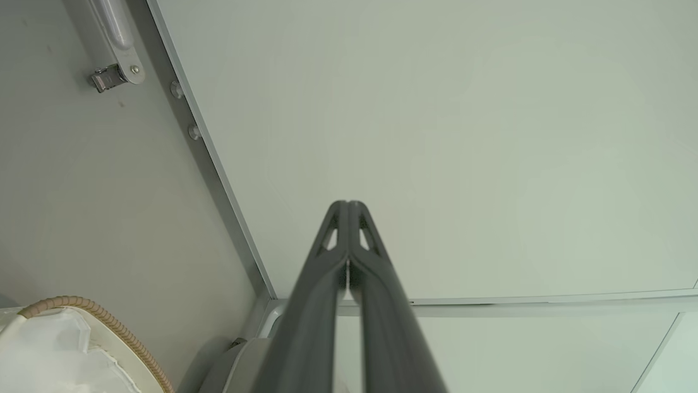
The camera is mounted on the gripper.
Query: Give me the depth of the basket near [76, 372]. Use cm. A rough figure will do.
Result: 36
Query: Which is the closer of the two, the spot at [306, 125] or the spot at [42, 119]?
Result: spot at [42, 119]
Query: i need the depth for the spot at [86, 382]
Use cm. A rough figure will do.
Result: 37
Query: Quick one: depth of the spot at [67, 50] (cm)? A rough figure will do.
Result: 42
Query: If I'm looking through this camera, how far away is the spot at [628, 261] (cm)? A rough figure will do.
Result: 69
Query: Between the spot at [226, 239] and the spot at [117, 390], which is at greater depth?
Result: spot at [226, 239]
